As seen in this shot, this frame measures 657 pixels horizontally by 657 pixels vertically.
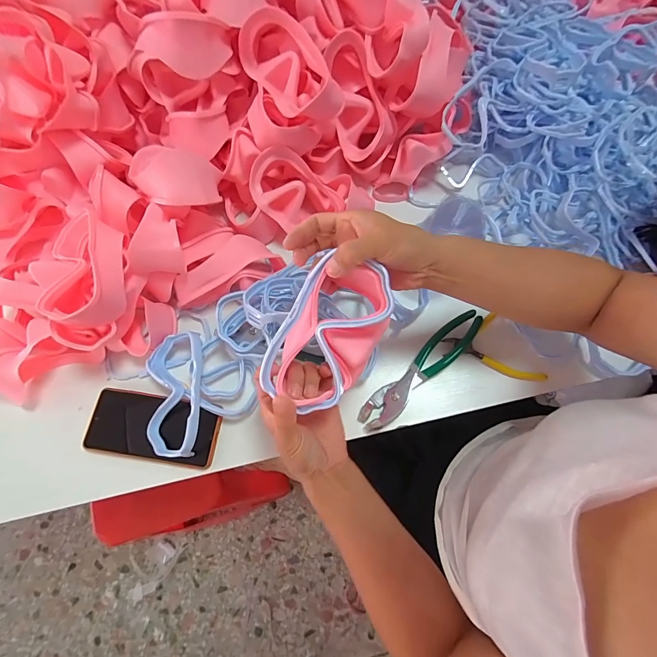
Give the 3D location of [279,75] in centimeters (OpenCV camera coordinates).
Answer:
(-6.4, -33.2, 46.0)

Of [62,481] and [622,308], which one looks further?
[62,481]

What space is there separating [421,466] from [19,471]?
577 mm

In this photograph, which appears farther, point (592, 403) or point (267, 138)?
point (267, 138)

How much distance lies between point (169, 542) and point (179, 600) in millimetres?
163

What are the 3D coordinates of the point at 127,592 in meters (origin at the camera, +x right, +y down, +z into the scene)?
(-0.615, 0.809, 1.072)

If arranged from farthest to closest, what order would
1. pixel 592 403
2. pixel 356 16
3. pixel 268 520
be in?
pixel 268 520 → pixel 356 16 → pixel 592 403

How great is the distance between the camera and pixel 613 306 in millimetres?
319

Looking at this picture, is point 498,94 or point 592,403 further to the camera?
point 498,94

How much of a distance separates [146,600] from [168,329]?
3.481 ft

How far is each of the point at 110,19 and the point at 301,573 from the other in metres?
1.31

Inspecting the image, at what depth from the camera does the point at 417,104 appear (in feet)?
1.52

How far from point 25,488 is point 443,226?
62.8cm

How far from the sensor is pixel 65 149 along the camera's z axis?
0.43m

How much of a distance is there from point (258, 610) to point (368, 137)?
126.3cm

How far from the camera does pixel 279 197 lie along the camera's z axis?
0.48m

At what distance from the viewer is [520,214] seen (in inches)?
19.54

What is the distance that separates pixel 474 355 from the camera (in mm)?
455

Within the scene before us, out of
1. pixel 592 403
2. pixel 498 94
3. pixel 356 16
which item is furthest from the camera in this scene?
pixel 498 94

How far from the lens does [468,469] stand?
472 millimetres

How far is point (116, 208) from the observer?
0.44 m

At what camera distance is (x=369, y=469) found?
1.990ft

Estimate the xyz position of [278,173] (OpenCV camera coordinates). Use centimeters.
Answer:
(-7.6, -23.4, 53.0)
